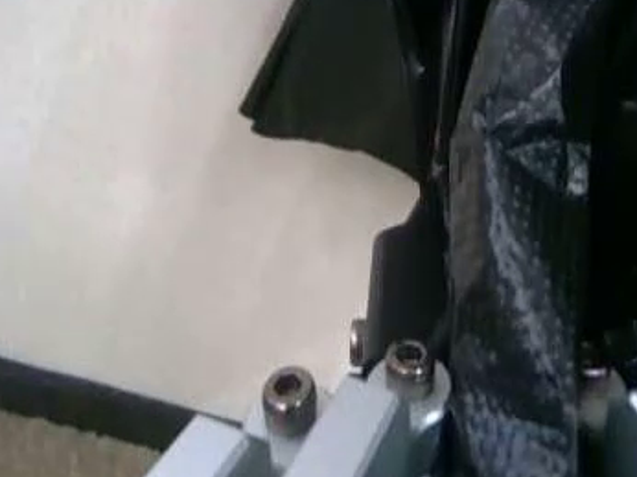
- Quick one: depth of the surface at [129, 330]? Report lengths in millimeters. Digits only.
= 530
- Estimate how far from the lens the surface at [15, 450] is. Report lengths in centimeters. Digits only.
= 55.9
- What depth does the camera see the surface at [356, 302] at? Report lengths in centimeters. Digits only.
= 52.6
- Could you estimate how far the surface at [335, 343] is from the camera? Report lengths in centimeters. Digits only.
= 55.8
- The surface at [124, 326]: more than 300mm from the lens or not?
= Yes
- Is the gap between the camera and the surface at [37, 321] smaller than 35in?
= Yes
